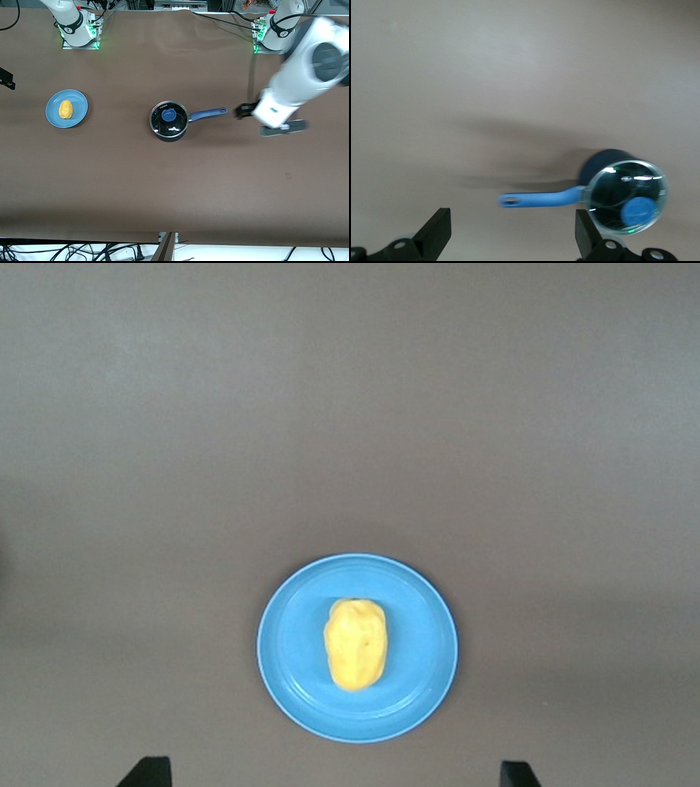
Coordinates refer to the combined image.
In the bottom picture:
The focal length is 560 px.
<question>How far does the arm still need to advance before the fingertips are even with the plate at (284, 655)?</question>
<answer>Roughly 0.40 m</answer>
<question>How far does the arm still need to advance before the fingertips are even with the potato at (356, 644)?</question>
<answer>Roughly 0.35 m</answer>
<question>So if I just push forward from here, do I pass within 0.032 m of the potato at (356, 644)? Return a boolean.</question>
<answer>False</answer>
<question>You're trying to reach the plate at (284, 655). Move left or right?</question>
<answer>Left</answer>
